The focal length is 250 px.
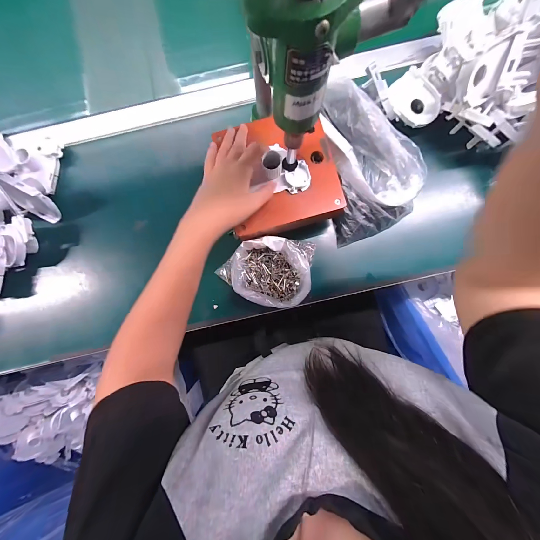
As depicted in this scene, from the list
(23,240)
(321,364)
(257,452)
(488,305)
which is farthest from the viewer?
(23,240)

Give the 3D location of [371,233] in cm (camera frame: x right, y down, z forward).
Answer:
(15.8, -5.6, 38.1)

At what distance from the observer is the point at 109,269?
41.5 centimetres

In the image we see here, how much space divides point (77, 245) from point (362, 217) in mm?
464

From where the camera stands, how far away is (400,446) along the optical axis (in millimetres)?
189

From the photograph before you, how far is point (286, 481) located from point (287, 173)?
0.328 metres

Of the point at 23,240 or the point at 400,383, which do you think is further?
the point at 23,240

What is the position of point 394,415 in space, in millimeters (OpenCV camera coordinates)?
(106, 124, 209)

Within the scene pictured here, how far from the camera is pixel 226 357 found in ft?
1.670

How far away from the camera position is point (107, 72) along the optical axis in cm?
42.3

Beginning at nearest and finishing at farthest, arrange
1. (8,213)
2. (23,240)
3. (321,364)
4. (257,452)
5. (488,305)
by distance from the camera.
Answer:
(257,452) → (488,305) → (321,364) → (23,240) → (8,213)

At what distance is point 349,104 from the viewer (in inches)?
14.79

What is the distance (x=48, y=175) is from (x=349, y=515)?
0.582 metres

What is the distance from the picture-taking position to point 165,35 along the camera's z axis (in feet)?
1.396

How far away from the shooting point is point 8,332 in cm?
39.9

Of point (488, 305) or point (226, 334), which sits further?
point (226, 334)

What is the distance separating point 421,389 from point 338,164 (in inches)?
11.68

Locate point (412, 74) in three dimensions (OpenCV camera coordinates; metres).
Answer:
(0.221, -0.302, 0.379)

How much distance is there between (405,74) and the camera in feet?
1.253

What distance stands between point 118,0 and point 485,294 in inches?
28.21

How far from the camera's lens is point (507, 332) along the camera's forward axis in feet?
0.708

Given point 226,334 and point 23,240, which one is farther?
point 226,334

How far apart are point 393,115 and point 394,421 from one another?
41.5 centimetres
